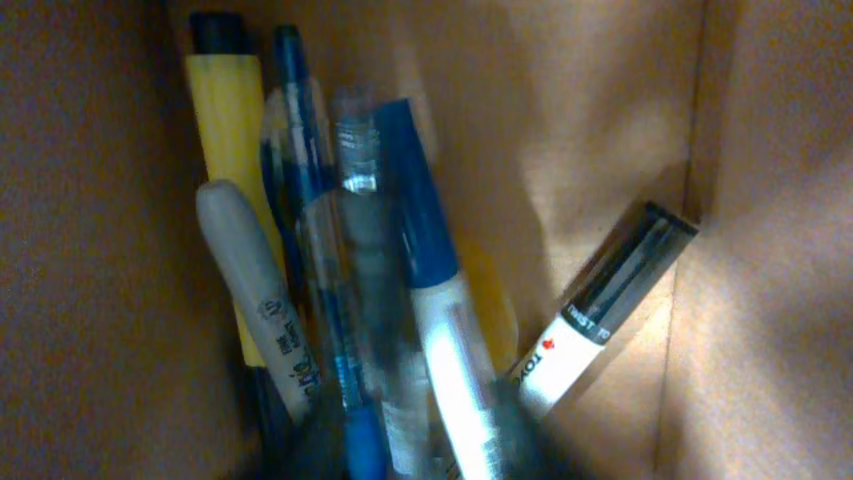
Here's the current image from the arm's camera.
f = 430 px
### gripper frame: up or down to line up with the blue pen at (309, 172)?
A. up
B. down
A

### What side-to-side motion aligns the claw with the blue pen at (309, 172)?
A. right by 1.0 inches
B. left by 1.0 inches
B

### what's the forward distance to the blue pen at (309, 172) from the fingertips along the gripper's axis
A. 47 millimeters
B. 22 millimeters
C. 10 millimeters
B

